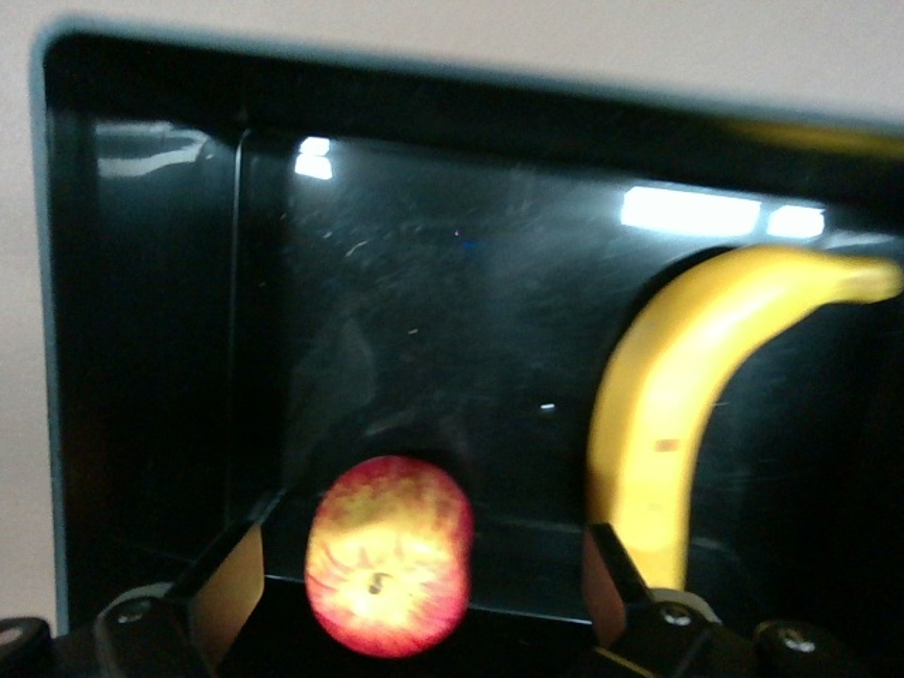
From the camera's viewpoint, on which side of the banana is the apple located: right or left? left
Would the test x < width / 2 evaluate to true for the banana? no
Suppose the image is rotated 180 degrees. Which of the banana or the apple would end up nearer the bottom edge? the banana
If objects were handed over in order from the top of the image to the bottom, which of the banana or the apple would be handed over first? the banana
